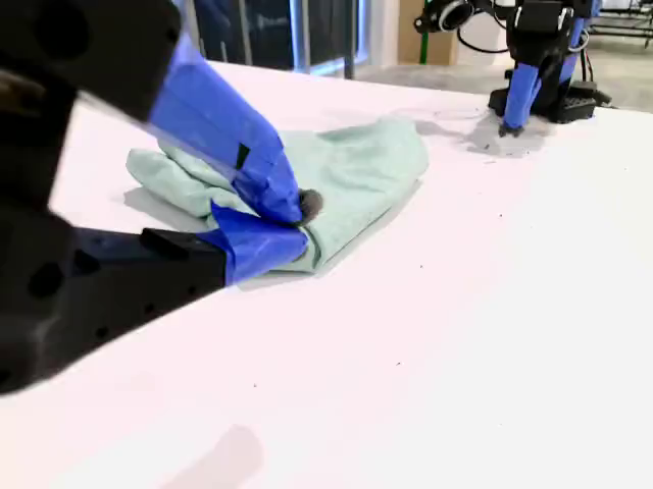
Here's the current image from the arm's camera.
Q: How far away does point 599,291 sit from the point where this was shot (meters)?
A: 0.167 meters
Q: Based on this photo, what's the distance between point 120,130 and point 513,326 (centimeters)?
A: 34.2 centimeters
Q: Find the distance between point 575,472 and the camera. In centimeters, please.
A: 10.6 centimeters
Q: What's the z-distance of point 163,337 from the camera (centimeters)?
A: 14.5 centimeters
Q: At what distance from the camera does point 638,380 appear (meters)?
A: 0.131 meters
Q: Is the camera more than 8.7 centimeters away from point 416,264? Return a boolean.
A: true
